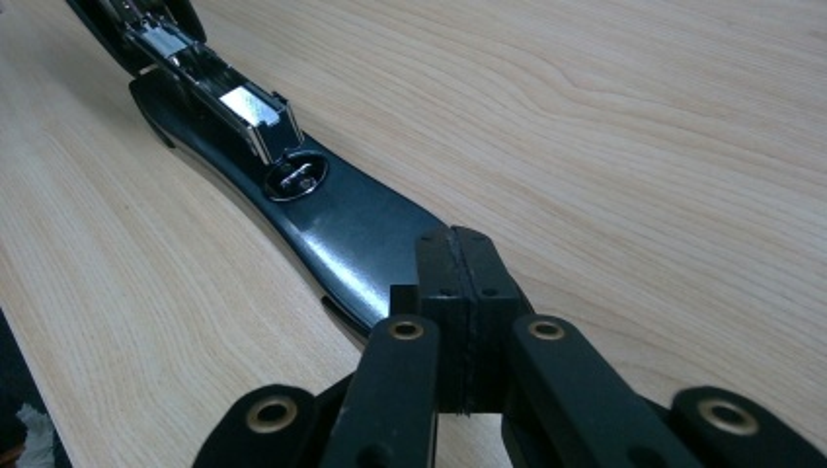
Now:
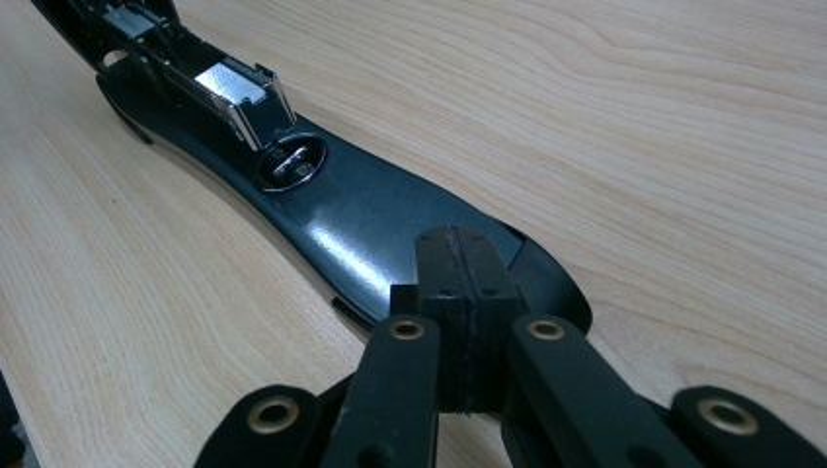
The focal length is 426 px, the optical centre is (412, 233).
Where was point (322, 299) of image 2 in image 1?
[314, 299]
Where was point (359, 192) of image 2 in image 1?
[348, 208]
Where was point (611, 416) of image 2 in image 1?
on the gripper
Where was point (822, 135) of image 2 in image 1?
[739, 174]
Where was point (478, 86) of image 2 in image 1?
[457, 118]
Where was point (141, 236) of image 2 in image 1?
[151, 240]
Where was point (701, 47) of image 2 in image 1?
[650, 93]
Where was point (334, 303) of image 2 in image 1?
[323, 303]
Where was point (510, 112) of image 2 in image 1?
[483, 142]
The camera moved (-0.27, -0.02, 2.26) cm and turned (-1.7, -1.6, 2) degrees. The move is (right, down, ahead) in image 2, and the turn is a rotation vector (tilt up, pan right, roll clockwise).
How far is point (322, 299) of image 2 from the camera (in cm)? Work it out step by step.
In image 1: (314, 299)
Lens distortion: small
With the camera's turn undone = (314, 299) rotated by (1.7, 1.6, -2) degrees = (329, 289)
Disparity in y = 289 − 299 = -10 px
Pixels from centre = 289 − 233 = 56 px
Depth = (focal length × move down − pixels from centre × move ahead) ÷ disparity = (426 × (-0.02) − 56 × 2.26) ÷ (-10) = (-8.52 − 126.56) ÷ (-10) = -135.08 ÷ (-10) = 13.5 cm
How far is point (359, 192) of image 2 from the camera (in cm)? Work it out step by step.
In image 1: (348, 208)
Lens distortion: small
With the camera's turn undone = (348, 208) rotated by (1.7, 1.6, -2) degrees = (359, 197)
Disparity in y = 197 − 192 = 5 px, too small to triangulate
Depth ≈ 14.1 cm
